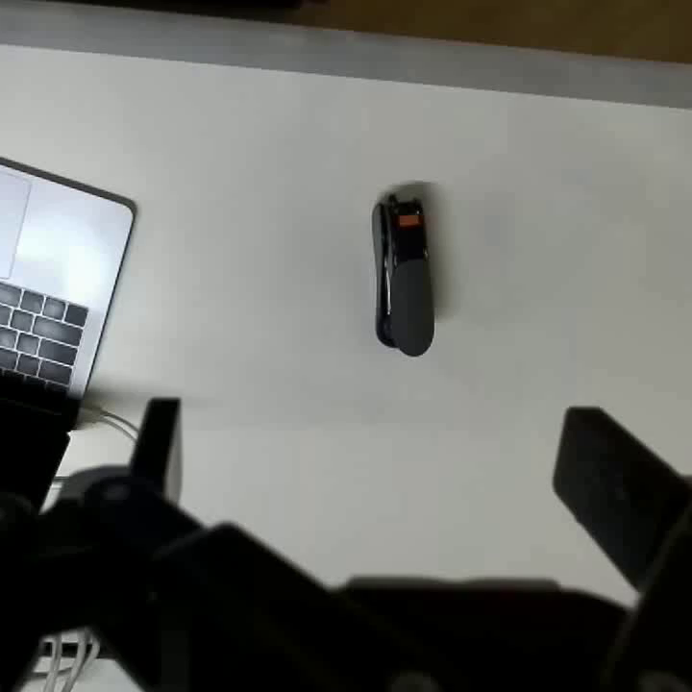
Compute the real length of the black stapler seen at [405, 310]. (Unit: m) 0.125
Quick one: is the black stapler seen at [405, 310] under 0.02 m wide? No.
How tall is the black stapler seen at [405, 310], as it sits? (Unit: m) 0.046
